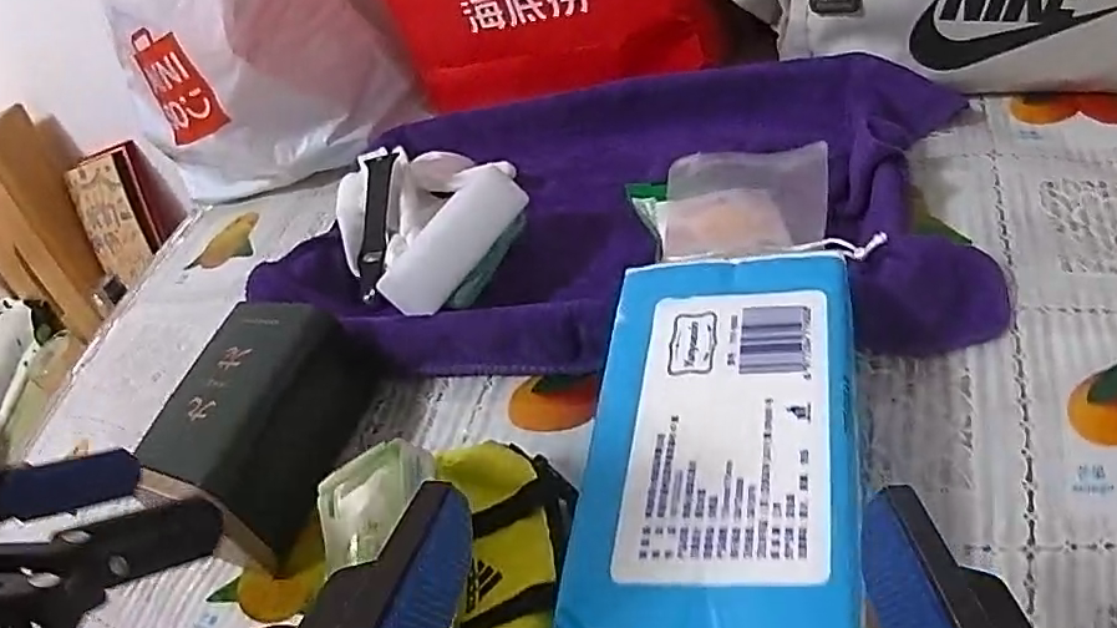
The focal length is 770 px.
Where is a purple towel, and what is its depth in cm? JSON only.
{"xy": [924, 293], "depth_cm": 30.7}
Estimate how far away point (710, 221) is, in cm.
38.5
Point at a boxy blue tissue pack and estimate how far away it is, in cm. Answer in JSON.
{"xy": [710, 575], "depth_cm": 20.8}
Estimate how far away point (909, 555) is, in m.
0.095
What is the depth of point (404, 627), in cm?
8.4
